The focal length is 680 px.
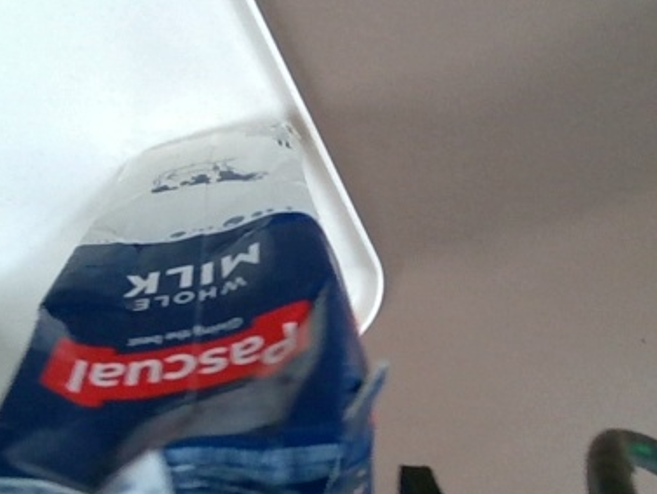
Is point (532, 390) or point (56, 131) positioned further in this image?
point (532, 390)

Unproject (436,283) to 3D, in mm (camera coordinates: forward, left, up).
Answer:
(331, -51, -18)

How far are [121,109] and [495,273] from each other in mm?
190

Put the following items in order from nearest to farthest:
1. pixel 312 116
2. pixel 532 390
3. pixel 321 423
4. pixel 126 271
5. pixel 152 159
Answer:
pixel 321 423, pixel 126 271, pixel 152 159, pixel 312 116, pixel 532 390

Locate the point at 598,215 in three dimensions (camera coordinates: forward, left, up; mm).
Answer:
(330, -127, 15)

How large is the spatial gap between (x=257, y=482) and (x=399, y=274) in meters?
0.232

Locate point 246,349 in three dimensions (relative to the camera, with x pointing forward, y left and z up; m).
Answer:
(0.122, 0.015, -0.019)

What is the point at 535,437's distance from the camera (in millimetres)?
372

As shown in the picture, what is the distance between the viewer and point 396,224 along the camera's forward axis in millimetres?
317

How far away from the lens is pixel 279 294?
0.455ft

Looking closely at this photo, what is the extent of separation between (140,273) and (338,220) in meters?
0.160

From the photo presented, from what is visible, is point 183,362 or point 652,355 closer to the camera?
point 183,362

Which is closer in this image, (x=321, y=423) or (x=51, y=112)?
(x=321, y=423)

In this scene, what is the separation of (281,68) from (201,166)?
6.3 cm

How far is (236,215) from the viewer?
0.581ft

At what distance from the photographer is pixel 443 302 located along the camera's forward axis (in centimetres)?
33.5

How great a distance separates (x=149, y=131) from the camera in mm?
278

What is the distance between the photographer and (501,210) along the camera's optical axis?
32.2 centimetres

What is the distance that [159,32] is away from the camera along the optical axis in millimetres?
264

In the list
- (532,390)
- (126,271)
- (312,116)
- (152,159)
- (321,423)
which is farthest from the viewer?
(532,390)

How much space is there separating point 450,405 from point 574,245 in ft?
0.337

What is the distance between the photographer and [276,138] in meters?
0.273

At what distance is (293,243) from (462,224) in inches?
7.00
